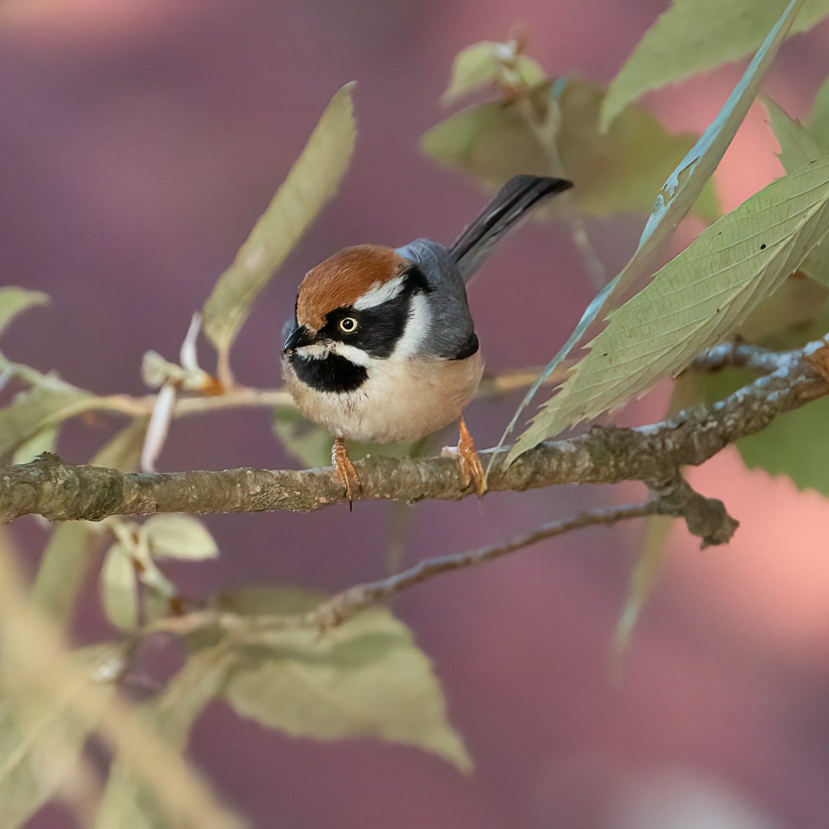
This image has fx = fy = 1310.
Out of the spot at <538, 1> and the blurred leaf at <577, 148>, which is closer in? blurred leaf at <577, 148>
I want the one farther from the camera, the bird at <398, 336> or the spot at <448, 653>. spot at <448, 653>
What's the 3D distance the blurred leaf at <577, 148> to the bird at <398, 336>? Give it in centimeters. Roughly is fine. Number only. 7
